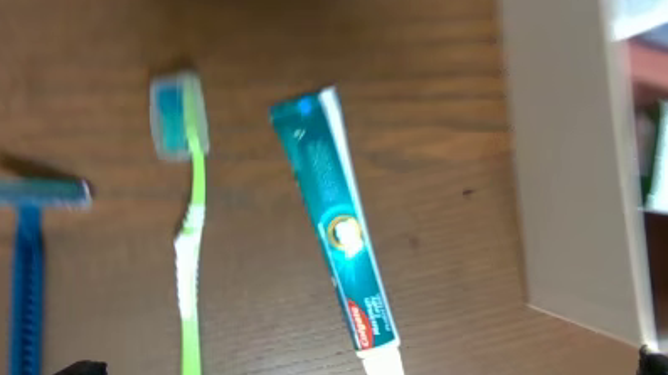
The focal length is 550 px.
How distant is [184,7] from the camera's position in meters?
0.260

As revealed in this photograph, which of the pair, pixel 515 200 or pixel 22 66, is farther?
pixel 515 200

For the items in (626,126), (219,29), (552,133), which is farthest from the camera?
(219,29)

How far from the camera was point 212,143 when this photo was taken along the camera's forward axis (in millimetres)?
260

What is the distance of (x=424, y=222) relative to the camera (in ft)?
0.896

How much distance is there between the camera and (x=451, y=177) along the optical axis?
0.276 m

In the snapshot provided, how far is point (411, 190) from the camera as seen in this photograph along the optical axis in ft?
0.894

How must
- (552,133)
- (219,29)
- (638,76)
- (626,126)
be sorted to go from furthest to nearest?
(638,76) > (219,29) > (552,133) > (626,126)

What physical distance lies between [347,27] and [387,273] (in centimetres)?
12.3

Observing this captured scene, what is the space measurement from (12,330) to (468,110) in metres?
0.236

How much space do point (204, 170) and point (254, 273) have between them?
0.054 meters

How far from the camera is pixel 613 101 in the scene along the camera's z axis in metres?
0.198

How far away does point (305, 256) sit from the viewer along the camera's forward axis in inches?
10.40

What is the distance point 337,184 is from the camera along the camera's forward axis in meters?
0.252

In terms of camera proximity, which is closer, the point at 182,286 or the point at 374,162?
the point at 182,286

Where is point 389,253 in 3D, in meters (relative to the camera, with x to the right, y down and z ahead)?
(0.028, 0.033, 0.270)

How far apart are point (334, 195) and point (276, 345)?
77mm

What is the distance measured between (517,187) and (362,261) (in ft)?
0.310

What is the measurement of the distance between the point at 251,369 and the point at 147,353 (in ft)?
0.157

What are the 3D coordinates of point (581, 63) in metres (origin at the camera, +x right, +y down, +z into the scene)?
(0.100, -0.050, 0.216)

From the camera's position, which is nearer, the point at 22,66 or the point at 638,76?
the point at 22,66

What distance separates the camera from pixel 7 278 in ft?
0.807

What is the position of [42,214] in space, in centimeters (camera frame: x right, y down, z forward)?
(-13.0, 1.2, 24.9)
